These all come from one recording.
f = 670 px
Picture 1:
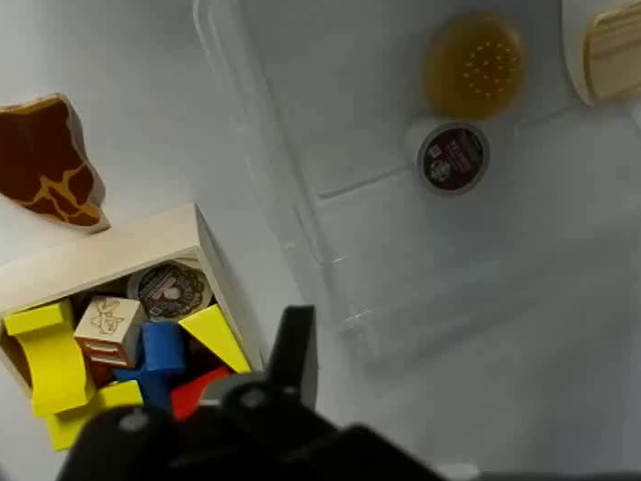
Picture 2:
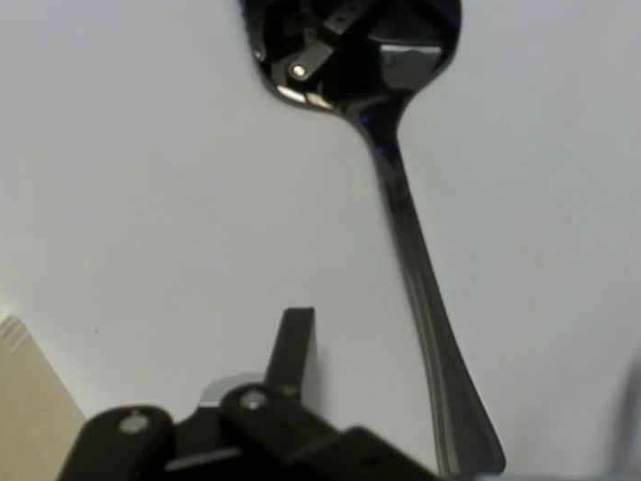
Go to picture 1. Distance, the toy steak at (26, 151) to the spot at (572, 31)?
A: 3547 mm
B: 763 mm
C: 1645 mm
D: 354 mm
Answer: D: 354 mm
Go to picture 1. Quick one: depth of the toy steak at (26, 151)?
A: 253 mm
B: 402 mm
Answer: B: 402 mm
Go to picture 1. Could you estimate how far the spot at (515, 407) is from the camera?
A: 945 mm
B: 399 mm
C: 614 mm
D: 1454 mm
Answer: C: 614 mm
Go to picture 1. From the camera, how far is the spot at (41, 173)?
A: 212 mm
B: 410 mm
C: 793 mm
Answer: B: 410 mm
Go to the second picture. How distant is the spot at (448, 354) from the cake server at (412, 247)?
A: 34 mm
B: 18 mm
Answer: A: 34 mm
